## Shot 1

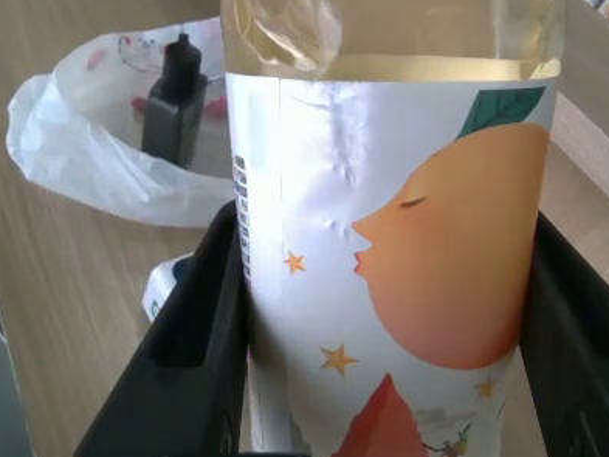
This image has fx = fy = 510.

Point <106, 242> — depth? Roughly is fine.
0.44 m
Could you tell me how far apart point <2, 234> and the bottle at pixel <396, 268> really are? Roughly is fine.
0.42 m
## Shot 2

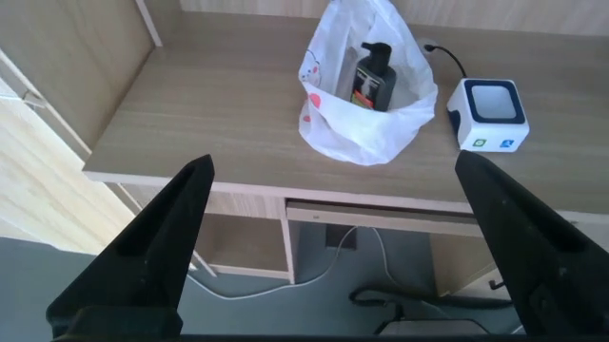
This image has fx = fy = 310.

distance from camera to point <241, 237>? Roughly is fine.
1.03 m
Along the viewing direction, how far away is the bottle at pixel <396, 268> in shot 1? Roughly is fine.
0.09 m
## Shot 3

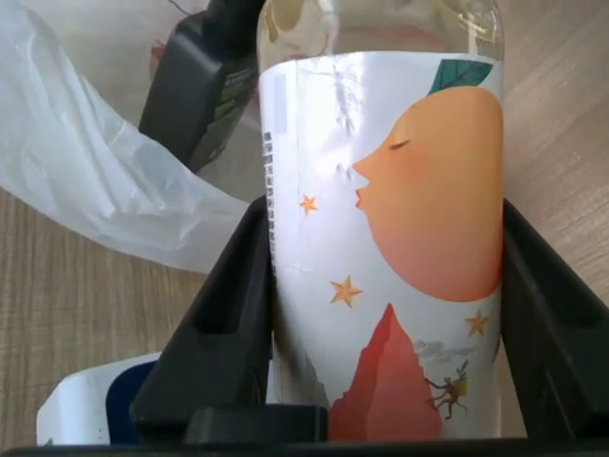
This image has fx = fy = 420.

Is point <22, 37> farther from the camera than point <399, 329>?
Yep
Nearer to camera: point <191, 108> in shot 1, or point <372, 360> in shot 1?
Point <372, 360> in shot 1
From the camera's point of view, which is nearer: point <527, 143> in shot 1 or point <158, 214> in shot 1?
Point <527, 143> in shot 1
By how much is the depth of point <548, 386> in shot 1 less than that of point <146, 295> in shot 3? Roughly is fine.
0.12 m
